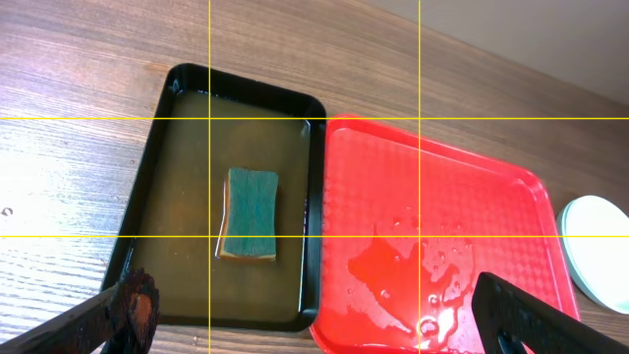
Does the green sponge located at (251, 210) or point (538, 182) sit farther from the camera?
Point (538, 182)
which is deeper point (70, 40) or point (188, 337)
Point (70, 40)
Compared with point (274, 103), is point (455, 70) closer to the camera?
No
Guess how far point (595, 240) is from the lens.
Around 53.3 cm
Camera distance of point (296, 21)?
Around 50.5 cm
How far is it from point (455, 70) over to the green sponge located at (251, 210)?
Around 49.1 cm
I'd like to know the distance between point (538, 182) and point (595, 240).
Around 13.9 cm
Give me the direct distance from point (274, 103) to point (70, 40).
Around 24.2 cm
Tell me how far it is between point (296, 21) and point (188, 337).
Around 45.8 cm
